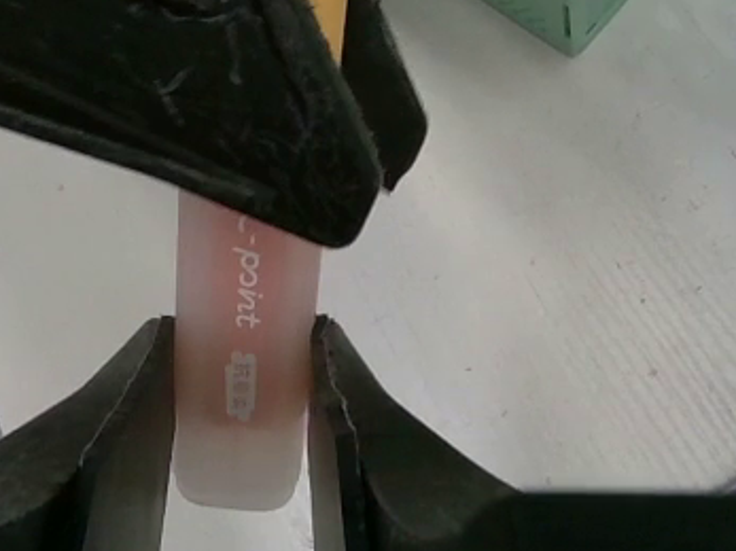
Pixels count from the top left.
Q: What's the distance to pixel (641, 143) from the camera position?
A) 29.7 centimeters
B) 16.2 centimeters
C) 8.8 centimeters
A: A) 29.7 centimeters
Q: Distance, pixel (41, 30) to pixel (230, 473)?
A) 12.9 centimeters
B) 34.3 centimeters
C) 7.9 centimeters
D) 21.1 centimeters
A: C) 7.9 centimeters
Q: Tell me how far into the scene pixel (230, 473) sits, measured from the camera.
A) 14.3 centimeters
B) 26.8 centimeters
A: A) 14.3 centimeters
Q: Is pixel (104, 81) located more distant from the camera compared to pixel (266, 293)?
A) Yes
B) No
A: B) No
